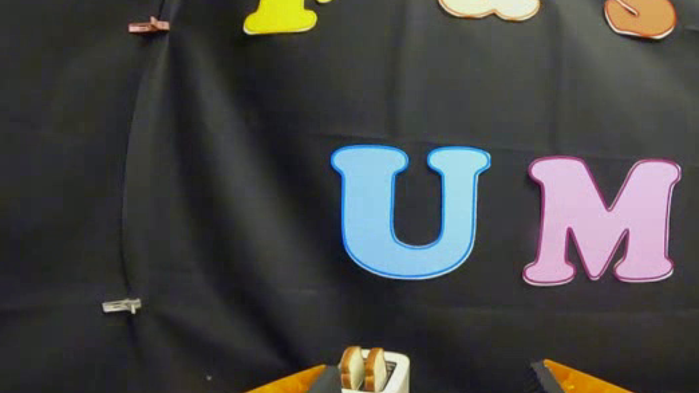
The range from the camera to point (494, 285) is 0.84 metres.
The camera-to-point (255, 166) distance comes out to 0.95 metres.
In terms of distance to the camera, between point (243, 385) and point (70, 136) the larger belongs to point (243, 385).
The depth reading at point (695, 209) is 0.72 metres.
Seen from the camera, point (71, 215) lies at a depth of 0.78 metres.
